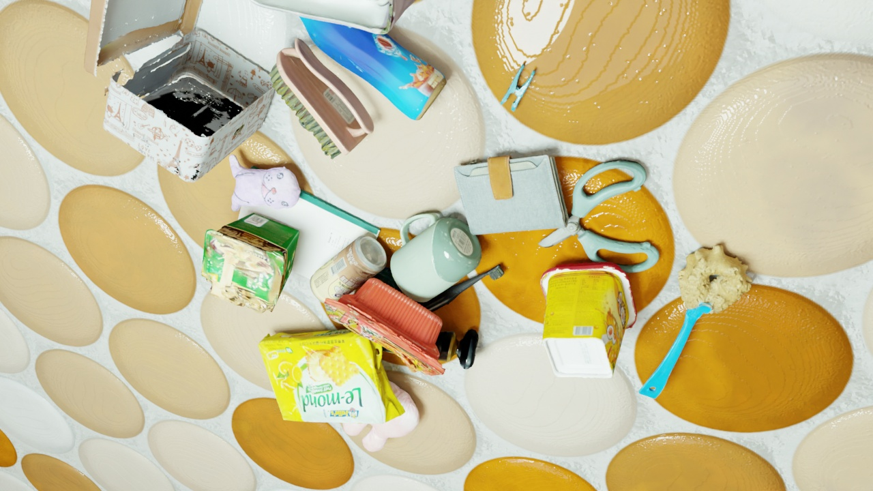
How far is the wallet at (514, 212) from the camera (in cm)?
78.6
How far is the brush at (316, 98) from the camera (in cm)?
77.9
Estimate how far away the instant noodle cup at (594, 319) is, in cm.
80.6
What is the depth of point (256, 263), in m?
0.860
